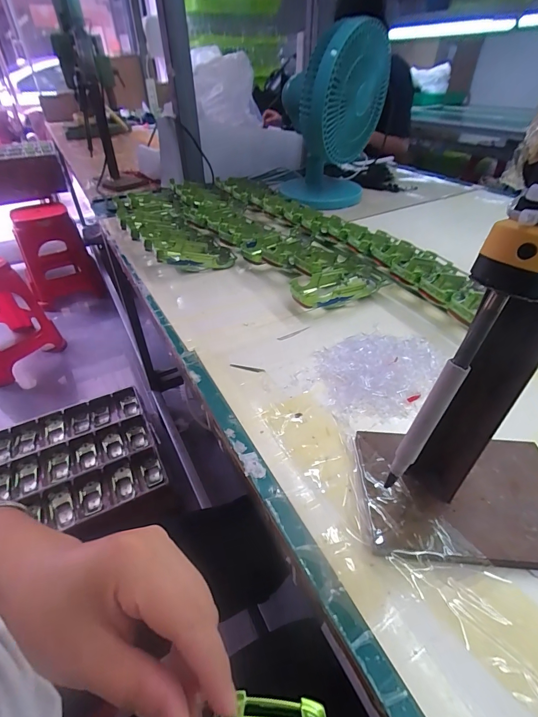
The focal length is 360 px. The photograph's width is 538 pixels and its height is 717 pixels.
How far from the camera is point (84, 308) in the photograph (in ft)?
6.33

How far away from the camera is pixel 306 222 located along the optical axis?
2.064 feet

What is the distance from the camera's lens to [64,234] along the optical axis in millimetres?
1847

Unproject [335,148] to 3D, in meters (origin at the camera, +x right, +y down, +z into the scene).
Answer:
(0.148, -0.467, 0.790)

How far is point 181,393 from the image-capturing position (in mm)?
1449

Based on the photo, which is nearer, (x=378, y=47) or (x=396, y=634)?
(x=396, y=634)

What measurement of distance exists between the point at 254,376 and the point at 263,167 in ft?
3.14

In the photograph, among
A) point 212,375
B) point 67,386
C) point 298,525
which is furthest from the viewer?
point 67,386

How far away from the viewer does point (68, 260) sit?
2026 millimetres

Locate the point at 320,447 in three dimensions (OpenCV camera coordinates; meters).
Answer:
(0.046, 0.079, 0.320)

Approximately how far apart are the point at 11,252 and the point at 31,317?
686mm

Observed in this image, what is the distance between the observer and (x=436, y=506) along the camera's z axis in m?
0.27

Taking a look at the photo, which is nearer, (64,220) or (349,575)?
(349,575)

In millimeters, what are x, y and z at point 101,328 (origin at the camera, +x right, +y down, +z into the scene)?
(-855, -152, 1801)

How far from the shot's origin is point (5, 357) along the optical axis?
146.8 centimetres

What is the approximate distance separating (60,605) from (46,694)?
244 mm

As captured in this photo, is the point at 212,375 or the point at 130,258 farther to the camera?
the point at 130,258

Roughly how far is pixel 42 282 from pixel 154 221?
62.32 inches

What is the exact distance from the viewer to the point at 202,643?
0.14 meters

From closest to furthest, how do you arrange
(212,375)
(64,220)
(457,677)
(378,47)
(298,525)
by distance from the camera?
(457,677)
(298,525)
(212,375)
(378,47)
(64,220)

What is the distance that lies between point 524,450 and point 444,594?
0.14m

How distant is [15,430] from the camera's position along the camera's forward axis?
116.0 centimetres

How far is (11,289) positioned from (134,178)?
81.7 cm
